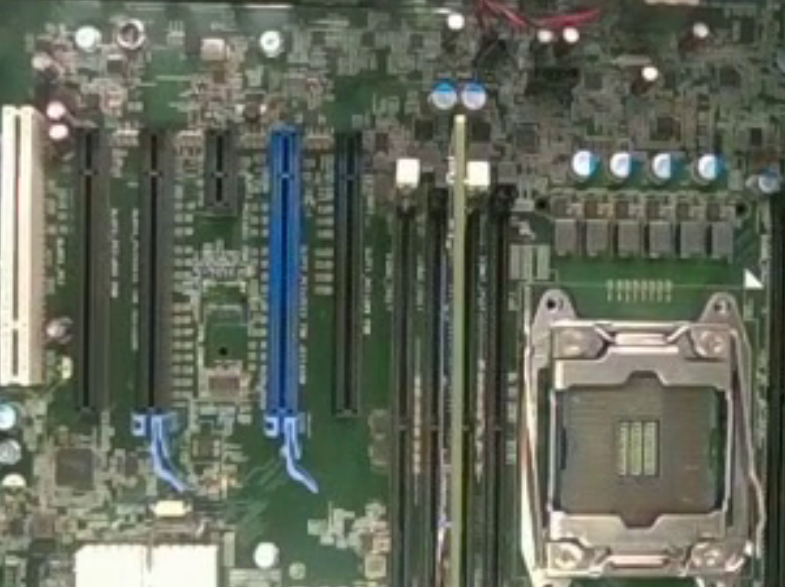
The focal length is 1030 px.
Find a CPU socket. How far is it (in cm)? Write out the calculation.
Position in the image: (640, 489)
Opposite edges: (641, 322), (641, 577)
Size in the image = 577 - 322 = 255 px
Physical size ≈ 8.4 cm
Depth = focal length × physical size / size in the image = 1030 × 8.4 / 255 = 33.9 cm
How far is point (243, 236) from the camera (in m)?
0.33
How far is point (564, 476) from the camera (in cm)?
33.5
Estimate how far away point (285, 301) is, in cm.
32.9
